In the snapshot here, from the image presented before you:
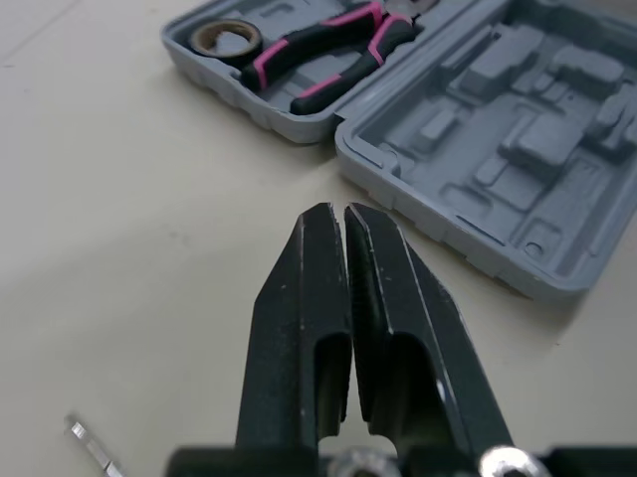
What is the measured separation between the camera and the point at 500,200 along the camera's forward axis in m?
0.175

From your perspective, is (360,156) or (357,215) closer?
(357,215)

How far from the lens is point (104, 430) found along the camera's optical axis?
13.2 cm

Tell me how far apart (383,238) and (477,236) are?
10.1 centimetres

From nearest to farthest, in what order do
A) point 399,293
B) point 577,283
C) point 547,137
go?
point 399,293, point 577,283, point 547,137

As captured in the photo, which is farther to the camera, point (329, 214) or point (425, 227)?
point (425, 227)

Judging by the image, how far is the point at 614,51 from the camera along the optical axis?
0.805ft

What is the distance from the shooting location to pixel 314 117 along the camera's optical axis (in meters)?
0.206

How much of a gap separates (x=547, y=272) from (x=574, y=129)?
9.6cm

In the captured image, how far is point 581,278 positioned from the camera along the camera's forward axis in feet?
0.473

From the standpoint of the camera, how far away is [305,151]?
8.19 inches

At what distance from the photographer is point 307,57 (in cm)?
23.7

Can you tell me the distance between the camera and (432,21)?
246 mm

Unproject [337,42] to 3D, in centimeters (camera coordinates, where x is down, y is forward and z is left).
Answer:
(-12.3, 24.5, -1.2)

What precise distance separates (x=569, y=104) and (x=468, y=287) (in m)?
0.133

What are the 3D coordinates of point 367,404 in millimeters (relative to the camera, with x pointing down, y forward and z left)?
(29, 67, -8)

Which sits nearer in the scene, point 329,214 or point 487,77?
point 329,214

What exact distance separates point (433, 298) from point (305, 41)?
0.697 ft

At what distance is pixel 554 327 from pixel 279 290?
0.418 ft

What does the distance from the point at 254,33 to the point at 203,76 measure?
4.7cm

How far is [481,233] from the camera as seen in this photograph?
0.161m

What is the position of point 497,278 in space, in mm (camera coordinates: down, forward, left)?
(17, 163, -75)

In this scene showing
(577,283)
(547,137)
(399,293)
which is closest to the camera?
(399,293)
